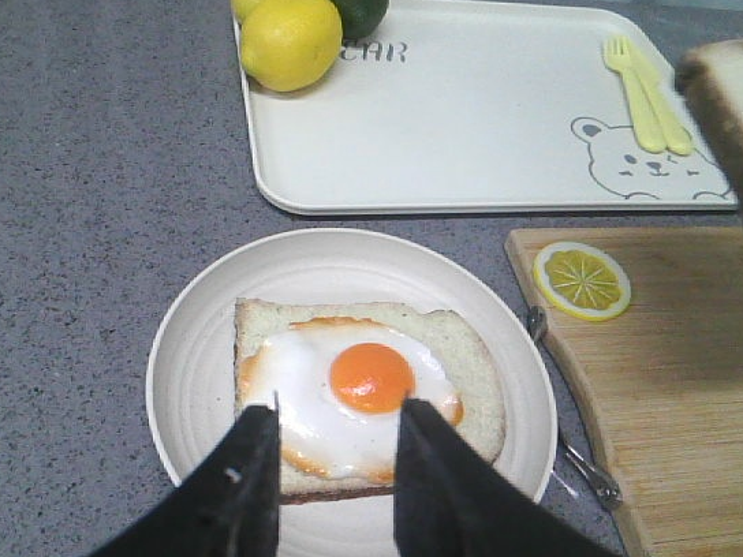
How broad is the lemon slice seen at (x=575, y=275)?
Something like 2.3 inches.
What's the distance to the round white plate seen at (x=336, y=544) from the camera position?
11.7 inches.
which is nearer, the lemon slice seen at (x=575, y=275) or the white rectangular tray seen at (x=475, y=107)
The lemon slice sits closer.
